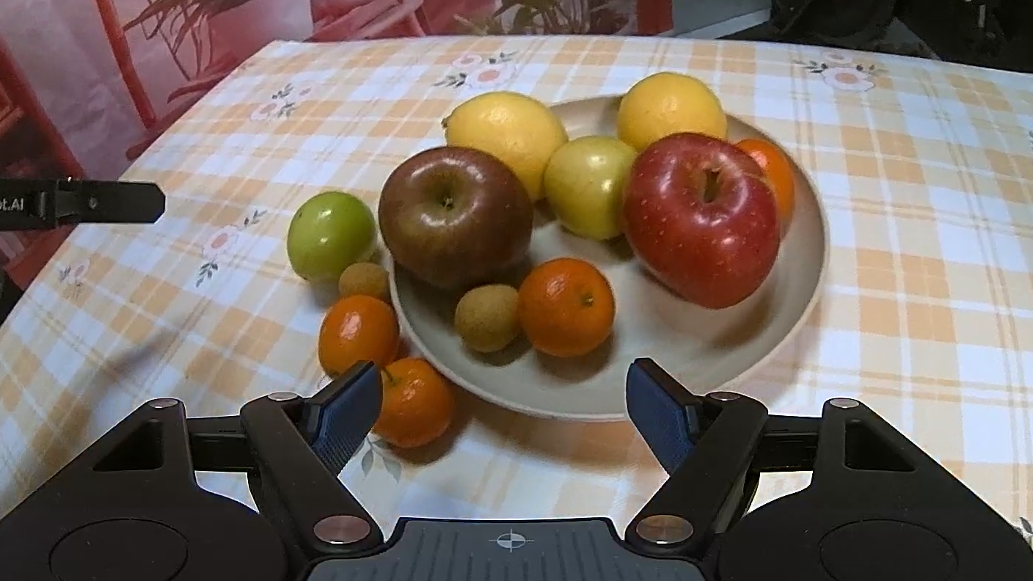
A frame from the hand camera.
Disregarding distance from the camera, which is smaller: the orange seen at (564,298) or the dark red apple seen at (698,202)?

The orange

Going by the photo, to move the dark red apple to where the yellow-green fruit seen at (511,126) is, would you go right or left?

Left

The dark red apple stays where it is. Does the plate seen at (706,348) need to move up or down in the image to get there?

Up

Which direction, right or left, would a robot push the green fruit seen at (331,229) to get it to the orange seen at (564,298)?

Right

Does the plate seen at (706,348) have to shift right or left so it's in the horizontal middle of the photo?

Left

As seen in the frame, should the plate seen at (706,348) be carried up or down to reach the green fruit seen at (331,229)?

Up

